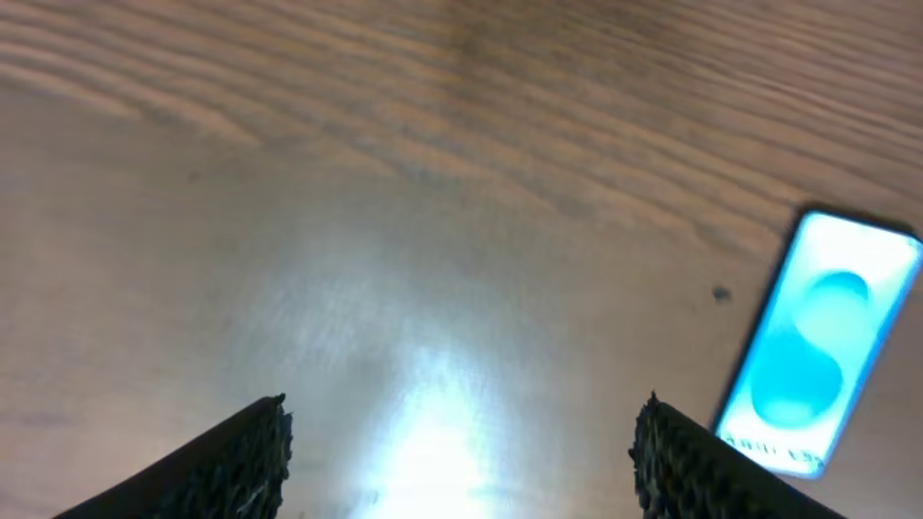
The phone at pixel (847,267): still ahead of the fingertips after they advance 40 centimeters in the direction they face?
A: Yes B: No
B: No
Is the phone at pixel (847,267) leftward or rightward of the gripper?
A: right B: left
A: right
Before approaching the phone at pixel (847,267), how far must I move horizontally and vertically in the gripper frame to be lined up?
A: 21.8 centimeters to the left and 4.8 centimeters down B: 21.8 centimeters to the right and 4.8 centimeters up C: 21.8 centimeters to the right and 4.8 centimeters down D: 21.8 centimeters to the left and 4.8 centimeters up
C: 21.8 centimeters to the right and 4.8 centimeters down
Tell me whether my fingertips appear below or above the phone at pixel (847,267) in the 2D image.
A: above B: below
B: below
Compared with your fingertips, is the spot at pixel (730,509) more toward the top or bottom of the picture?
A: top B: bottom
B: bottom
